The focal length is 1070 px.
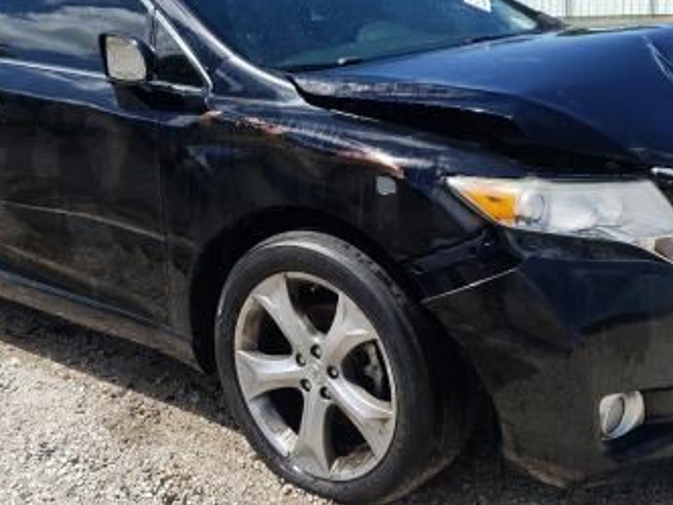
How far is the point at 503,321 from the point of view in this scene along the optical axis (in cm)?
259

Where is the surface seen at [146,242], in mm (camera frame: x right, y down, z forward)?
(-596, -32, 3329)

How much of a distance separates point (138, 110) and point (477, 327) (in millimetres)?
1312

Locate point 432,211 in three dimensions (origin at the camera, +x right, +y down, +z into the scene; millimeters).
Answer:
(237, -101, 2638)

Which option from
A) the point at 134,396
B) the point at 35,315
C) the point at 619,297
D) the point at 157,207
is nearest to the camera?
the point at 619,297

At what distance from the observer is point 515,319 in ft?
8.44

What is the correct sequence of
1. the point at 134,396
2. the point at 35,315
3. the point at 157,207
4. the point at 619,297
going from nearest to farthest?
the point at 619,297 → the point at 157,207 → the point at 134,396 → the point at 35,315

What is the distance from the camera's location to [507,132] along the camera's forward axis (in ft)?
8.60

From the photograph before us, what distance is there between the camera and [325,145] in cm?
282

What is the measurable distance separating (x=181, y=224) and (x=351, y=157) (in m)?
0.70

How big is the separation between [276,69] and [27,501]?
1.49 metres

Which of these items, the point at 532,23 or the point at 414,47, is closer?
the point at 414,47

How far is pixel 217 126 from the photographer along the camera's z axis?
306 centimetres

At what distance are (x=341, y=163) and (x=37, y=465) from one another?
4.83 ft

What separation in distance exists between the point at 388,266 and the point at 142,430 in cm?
126

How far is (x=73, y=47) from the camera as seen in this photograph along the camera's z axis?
356 centimetres

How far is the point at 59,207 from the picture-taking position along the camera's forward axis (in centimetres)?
359

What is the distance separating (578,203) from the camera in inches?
102

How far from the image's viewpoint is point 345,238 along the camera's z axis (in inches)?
114

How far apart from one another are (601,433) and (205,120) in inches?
54.7

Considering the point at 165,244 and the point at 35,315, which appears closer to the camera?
the point at 165,244

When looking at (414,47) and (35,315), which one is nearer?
(414,47)

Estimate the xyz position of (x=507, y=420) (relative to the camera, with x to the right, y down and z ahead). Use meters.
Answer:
(0.43, 0.42, 2.72)
